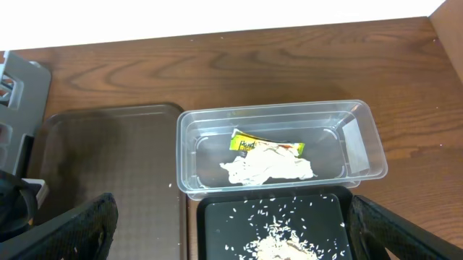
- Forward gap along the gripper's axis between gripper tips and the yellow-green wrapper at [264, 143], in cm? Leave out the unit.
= 32.0
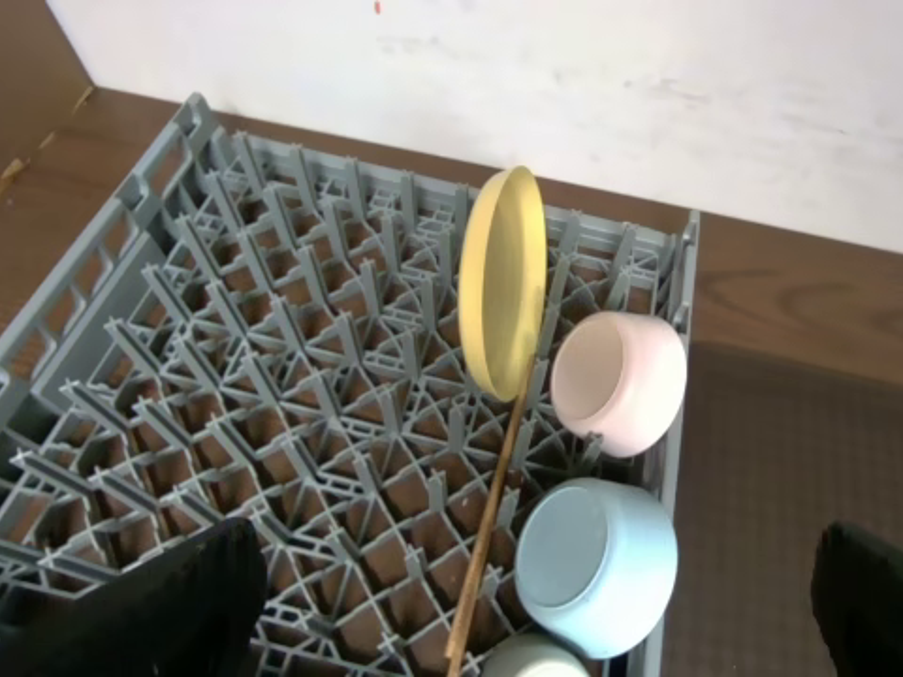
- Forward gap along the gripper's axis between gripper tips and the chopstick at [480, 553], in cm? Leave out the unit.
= 26.8
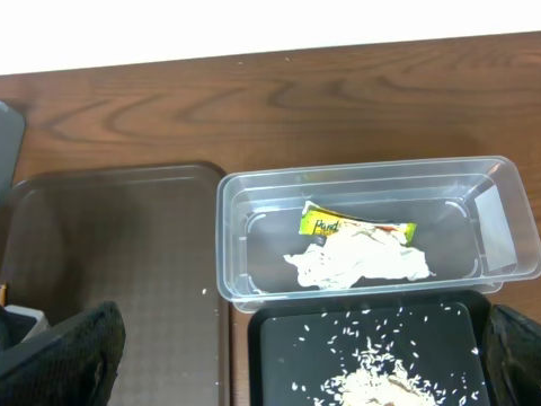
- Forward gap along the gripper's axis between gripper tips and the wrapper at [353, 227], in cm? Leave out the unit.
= 31.7
